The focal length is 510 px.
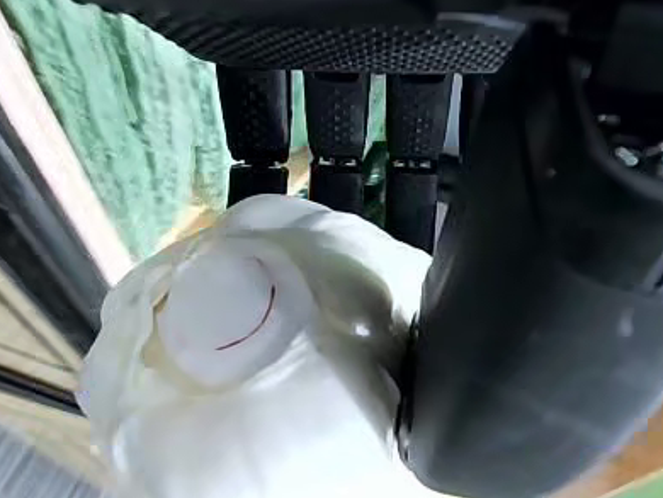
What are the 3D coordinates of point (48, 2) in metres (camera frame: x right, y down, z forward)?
(-0.118, -0.104, 0.226)

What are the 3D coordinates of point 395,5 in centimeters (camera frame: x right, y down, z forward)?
(0.7, -2.6, 5.3)

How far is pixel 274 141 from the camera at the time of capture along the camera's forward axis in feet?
0.514

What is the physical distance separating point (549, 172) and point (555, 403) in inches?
1.20

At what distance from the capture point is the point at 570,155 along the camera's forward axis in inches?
1.77

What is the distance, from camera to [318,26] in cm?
6.2

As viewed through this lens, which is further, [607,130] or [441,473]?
[441,473]

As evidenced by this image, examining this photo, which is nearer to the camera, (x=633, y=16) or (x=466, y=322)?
(x=633, y=16)

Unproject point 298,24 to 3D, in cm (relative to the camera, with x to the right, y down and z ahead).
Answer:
(-0.4, -2.7, 6.2)

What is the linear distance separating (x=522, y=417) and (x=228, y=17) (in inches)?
2.43

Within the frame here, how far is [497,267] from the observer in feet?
0.181

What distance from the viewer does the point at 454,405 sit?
7.1 cm

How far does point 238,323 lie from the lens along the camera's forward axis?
0.245 feet

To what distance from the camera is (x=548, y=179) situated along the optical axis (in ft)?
0.154

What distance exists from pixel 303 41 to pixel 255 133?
7.1 centimetres

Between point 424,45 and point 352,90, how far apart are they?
2.61 inches

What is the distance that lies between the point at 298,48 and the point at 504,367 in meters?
0.061

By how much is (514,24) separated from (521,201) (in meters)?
0.023

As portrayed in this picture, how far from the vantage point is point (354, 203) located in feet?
0.535

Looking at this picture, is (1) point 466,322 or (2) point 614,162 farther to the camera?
(1) point 466,322

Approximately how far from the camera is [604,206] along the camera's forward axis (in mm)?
44
